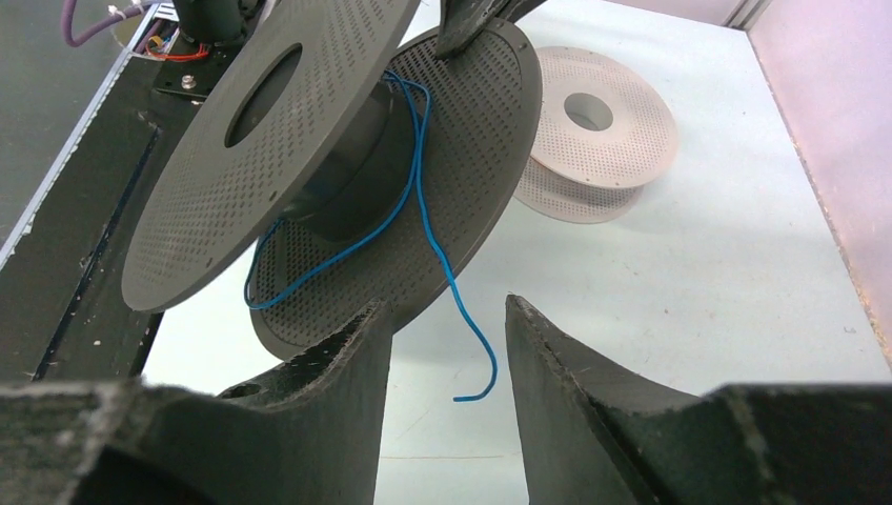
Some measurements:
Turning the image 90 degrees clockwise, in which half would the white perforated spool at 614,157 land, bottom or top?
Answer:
bottom
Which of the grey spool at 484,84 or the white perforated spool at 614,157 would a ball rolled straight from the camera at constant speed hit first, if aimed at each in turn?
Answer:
the grey spool
